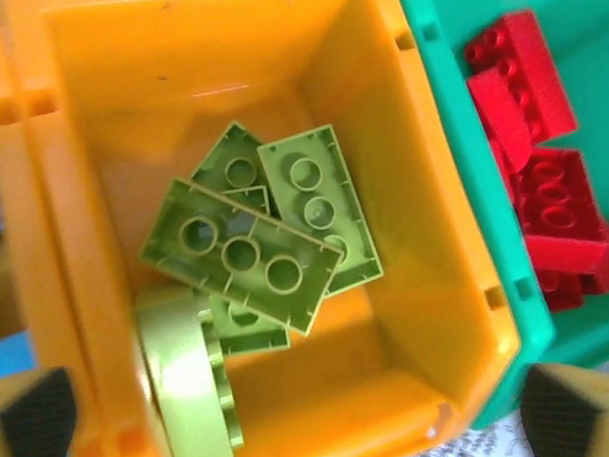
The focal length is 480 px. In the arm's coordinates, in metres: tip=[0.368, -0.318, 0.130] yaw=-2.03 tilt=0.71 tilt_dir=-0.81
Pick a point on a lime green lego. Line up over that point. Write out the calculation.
Lime green lego: pixel (179, 347)
Spot straight below the gripper: (224, 353)
Offset right in the image: about -0.019 m
Offset up in the image: about 0.005 m
Image right, in the arm's axes = (cos(yaw), sin(yaw)) = (cos(-2.03), sin(-2.03)) = (-0.443, -0.896)
Image up, in the arm's axes = (-sin(yaw), cos(yaw)) = (0.896, -0.443)
Move = offset right * image right + offset up * image up = -0.019 * (-0.443, -0.896) + 0.005 * (0.896, -0.443) = (0.013, 0.015) m
Target = tip + move = (0.368, -0.318) + (0.013, 0.015) = (0.381, -0.303) m
Length of the move = sqrt(0.013^2 + 0.015^2) = 0.01985 m
Lined up before moving (within 0.02 m)? 0.01985 < 0.02, so yes
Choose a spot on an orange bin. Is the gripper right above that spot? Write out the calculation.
Orange bin: pixel (139, 64)
Spot straight below the gripper: (224, 353)
Offset right in the image: about -0.036 m
Offset up in the image: about 0.099 m
Image right, in the arm's axes = (cos(yaw), sin(yaw)) = (cos(-2.03), sin(-2.03)) = (-0.443, -0.896)
Image up, in the arm's axes = (-sin(yaw), cos(yaw)) = (0.896, -0.443)
Move = offset right * image right + offset up * image up = -0.036 * (-0.443, -0.896) + 0.099 * (0.896, -0.443) = (0.105, -0.012) m
Target = tip + move = (0.368, -0.318) + (0.105, -0.012) = (0.473, -0.330) m
Length of the move = sqrt(0.105^2 + (-0.012)^2) = 0.106 m
Lined up (within 0.02 m)? 0.106 >= 0.02, so no
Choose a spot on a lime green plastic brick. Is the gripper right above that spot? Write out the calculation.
Lime green plastic brick: pixel (305, 168)
Spot straight below the gripper: (224, 353)
Offset right in the image: about 0.028 m
Offset up in the image: about 0.071 m
Image right, in the arm's axes = (cos(yaw), sin(yaw)) = (cos(-2.03), sin(-2.03)) = (-0.443, -0.896)
Image up, in the arm's axes = (-sin(yaw), cos(yaw)) = (0.896, -0.443)
Move = offset right * image right + offset up * image up = 0.028 * (-0.443, -0.896) + 0.071 * (0.896, -0.443) = (0.051, -0.057) m
Target = tip + move = (0.368, -0.318) + (0.051, -0.057) = (0.419, -0.375) m
Length of the move = sqrt(0.051^2 + (-0.057)^2) = 0.076 m
Lined up (within 0.02 m)? 0.076 >= 0.02, so no
